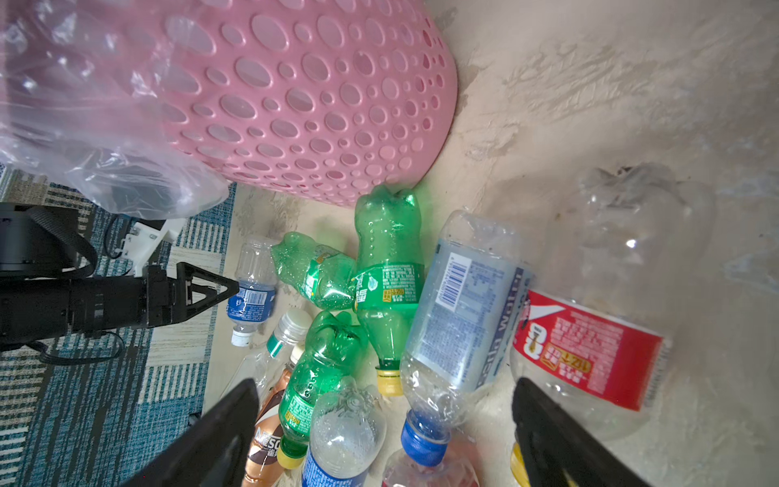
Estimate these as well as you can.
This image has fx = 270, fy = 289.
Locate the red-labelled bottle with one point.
(589, 350)
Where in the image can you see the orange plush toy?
no orange plush toy in view
